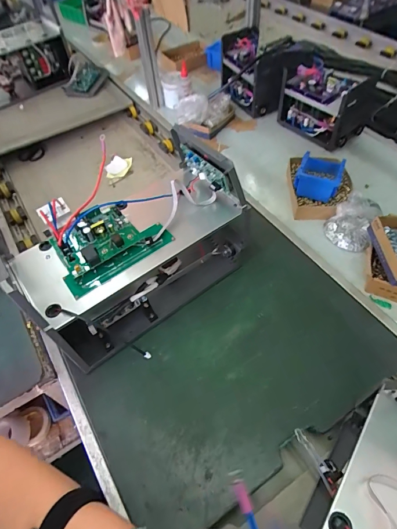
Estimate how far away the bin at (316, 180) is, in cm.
89.7
